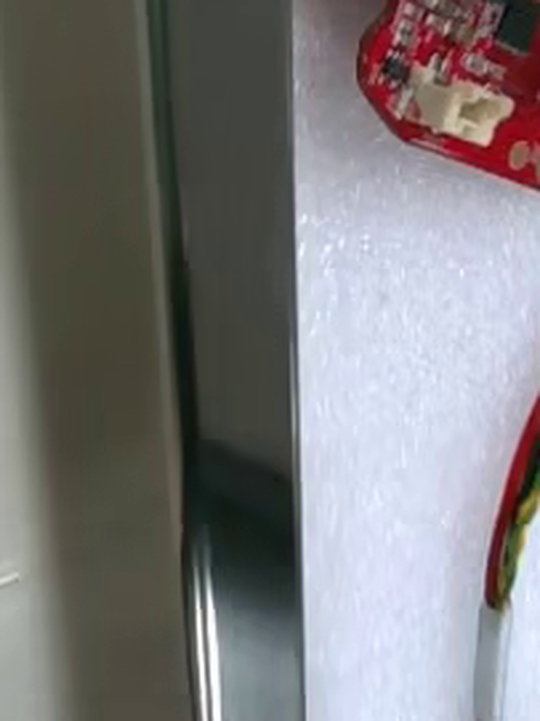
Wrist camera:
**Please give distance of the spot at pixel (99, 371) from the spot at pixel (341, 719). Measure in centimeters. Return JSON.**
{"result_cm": 8.4}

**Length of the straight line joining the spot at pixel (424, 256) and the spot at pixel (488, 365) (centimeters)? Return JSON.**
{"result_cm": 2.6}

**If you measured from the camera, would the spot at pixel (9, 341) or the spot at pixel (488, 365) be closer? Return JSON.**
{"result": "spot at pixel (9, 341)"}

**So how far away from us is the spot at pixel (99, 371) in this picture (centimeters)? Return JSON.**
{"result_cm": 12.5}

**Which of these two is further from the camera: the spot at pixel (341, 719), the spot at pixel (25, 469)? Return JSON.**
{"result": "spot at pixel (341, 719)"}

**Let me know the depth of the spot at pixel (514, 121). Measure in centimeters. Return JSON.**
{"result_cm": 13.9}

